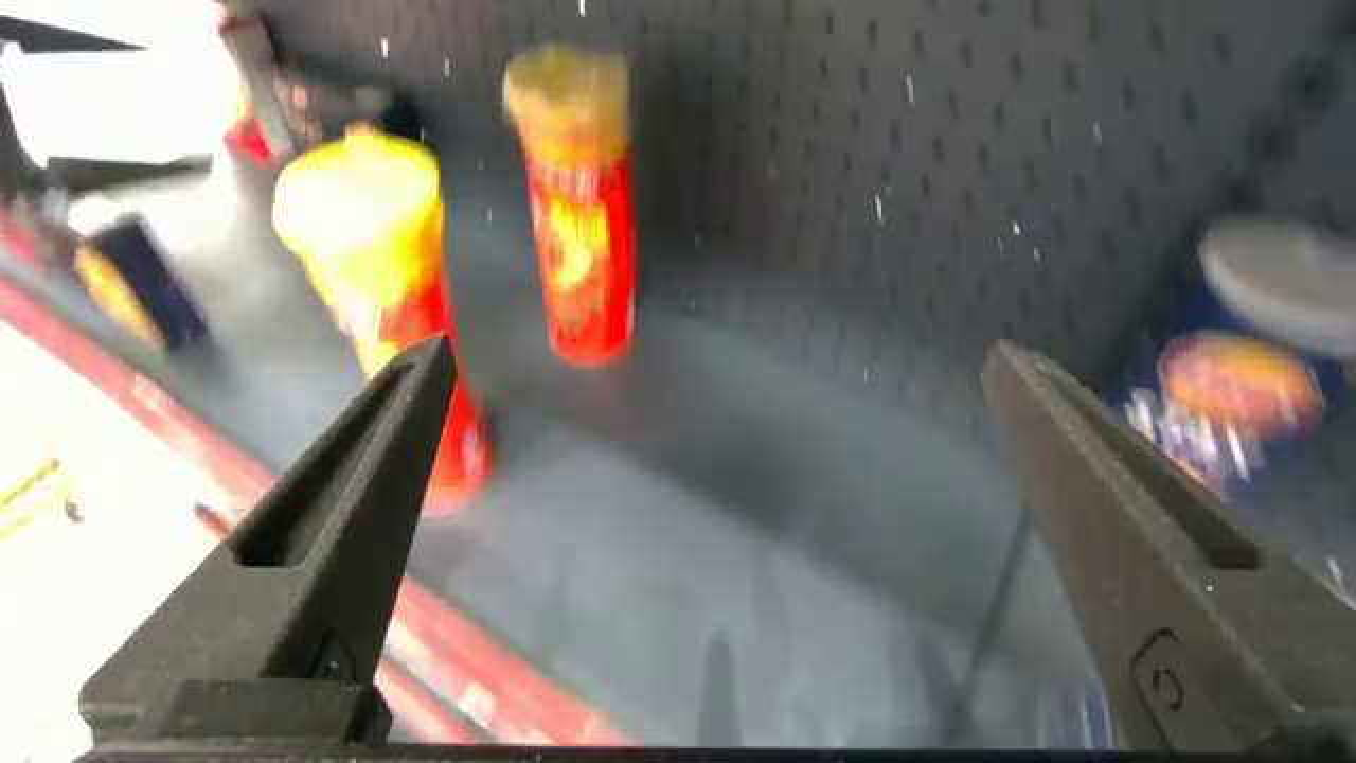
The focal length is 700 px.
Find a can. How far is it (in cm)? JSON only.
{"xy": [562, 81], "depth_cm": 41.1}
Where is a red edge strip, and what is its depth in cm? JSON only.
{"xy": [439, 647], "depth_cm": 40.0}
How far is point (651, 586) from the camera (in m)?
0.412
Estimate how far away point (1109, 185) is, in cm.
36.7
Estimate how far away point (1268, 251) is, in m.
0.311
